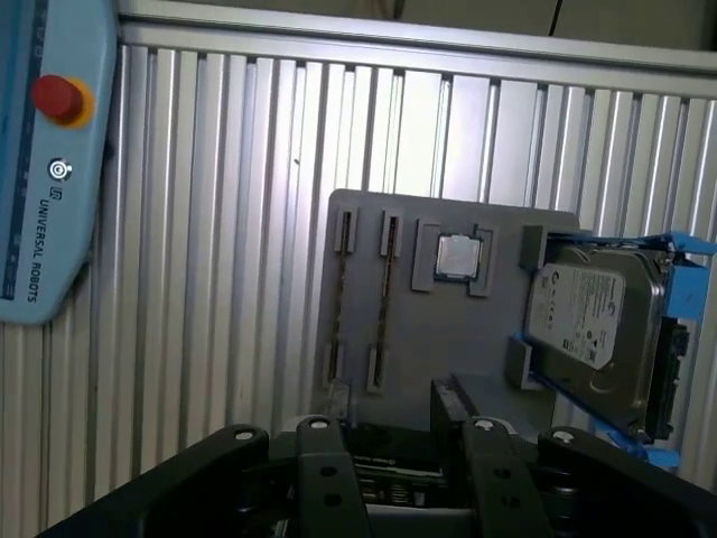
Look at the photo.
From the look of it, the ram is 362mm from the camera.
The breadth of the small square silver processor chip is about 33mm.
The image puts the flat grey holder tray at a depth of 368mm.
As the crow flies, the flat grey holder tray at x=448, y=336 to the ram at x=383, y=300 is 63mm.
